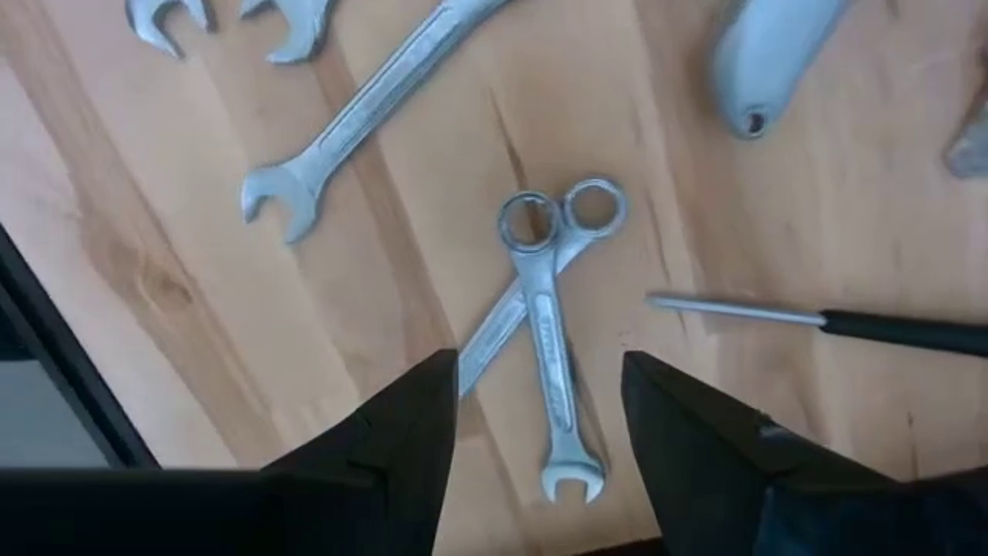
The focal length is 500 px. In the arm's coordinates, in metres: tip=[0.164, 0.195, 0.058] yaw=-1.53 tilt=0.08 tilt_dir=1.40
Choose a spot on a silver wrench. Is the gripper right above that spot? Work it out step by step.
Silver wrench: pixel (578, 237)
Where the gripper would land: (545, 274)
Gap right in the picture ≈ 0.011 m
Gap up in the picture ≈ 0.013 m
Picture right, in the arm's axes = (cos(yaw), sin(yaw)) = (cos(-1.53), sin(-1.53)) = (0.041, -0.999)
Picture up, in the arm's axes = (-sin(yaw), cos(yaw)) = (0.999, 0.041)
Move = gap right × picture right + gap up × picture up = 0.011 × (0.041, -0.999) + 0.013 × (0.999, 0.041) = (0.013, -0.010) m
Goal = tip + move = (0.164, 0.195) + (0.013, -0.010) = (0.177, 0.185) m
Length of the move = √(0.013² + (-0.010)²) = 0.016 m
Lined up (within 0.02 m)? 0.016 < 0.02, so yes
